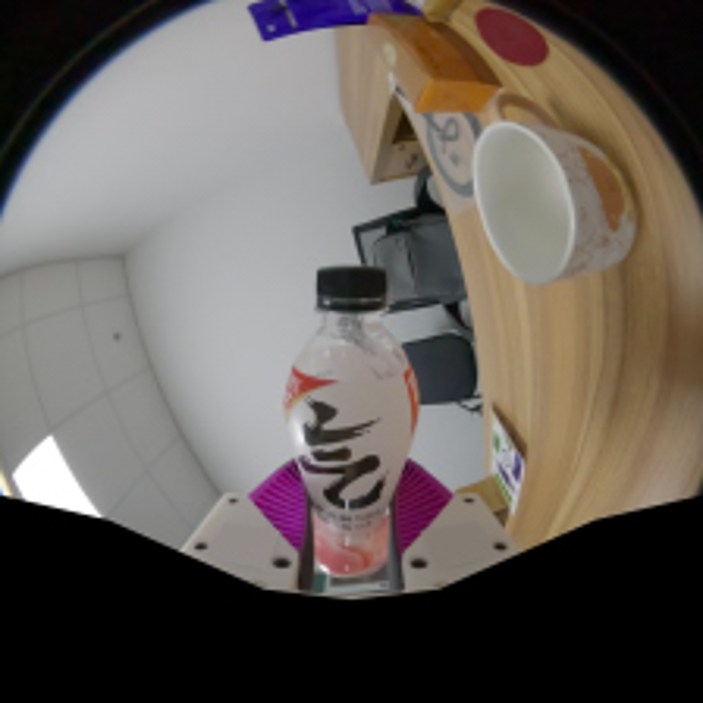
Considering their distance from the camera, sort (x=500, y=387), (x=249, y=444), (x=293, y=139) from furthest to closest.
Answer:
(x=249, y=444) → (x=293, y=139) → (x=500, y=387)

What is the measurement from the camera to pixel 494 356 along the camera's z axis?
403 mm

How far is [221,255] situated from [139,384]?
1.10m

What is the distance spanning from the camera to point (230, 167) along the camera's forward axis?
3.866ft

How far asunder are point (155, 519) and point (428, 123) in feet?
7.32

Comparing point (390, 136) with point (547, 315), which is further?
point (390, 136)

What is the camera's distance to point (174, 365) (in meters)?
1.69

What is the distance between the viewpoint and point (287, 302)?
1557 mm

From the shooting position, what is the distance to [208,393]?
173.0cm

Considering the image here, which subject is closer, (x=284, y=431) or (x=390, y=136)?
(x=390, y=136)

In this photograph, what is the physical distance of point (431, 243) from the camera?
2.951ft

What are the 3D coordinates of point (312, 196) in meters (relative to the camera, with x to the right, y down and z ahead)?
(-0.228, -0.886, 1.388)

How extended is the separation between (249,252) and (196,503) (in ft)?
6.29

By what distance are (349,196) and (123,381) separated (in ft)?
6.17

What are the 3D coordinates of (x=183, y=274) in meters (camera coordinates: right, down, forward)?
(-1.116, -0.503, 1.520)

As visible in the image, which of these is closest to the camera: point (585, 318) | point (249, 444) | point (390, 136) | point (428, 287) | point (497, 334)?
point (585, 318)

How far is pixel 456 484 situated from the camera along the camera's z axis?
1.88 m

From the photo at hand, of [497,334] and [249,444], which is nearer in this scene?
[497,334]

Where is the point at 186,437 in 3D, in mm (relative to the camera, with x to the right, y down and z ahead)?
(-1335, 704, 1841)

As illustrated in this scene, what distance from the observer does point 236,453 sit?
6.085 feet

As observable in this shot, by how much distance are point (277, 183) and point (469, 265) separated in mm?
1434

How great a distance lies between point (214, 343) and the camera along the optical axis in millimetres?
1635

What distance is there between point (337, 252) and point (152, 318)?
141.7 cm
